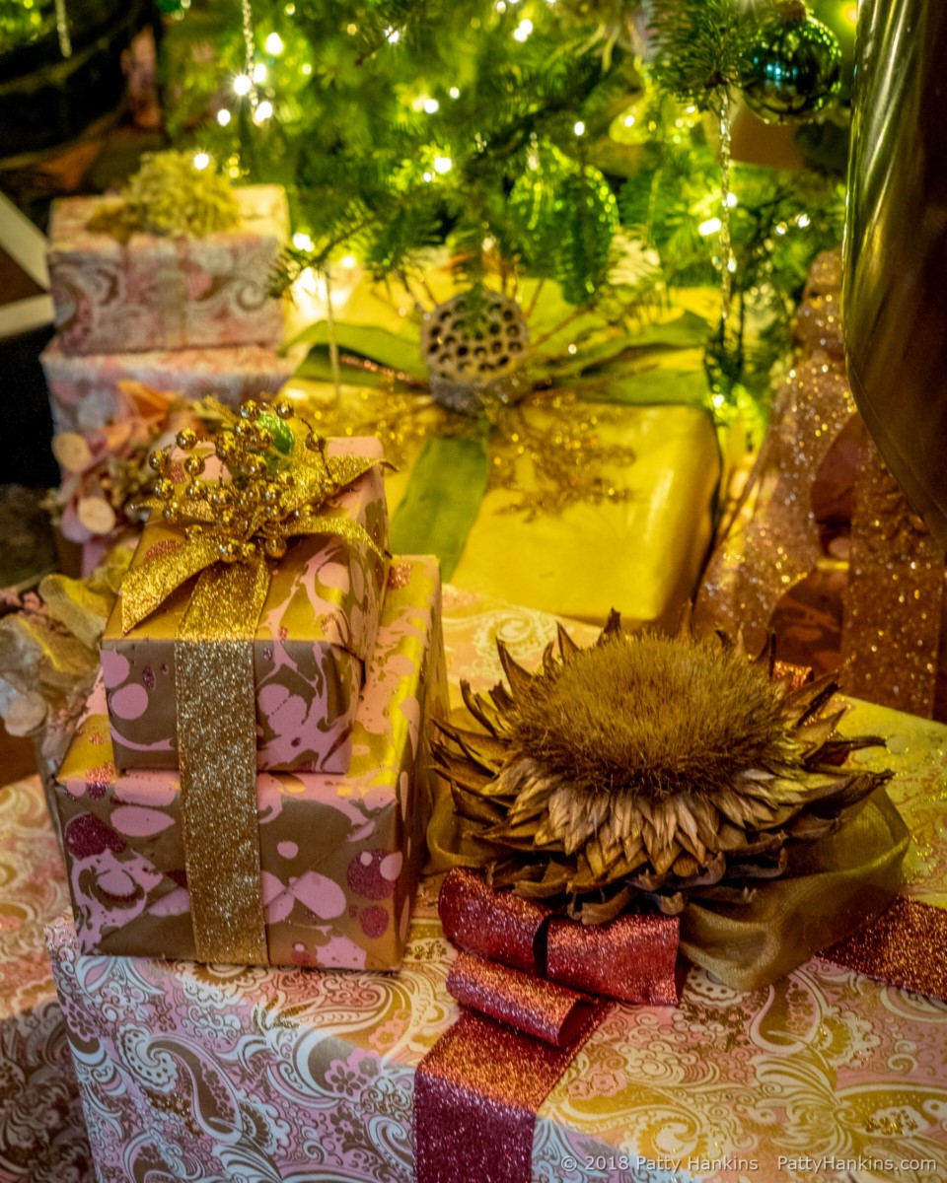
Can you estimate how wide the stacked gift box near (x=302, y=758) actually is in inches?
About 5.5in
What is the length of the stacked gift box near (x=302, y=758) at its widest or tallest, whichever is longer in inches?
About 8.6in
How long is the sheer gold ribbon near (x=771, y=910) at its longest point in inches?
About 7.2in
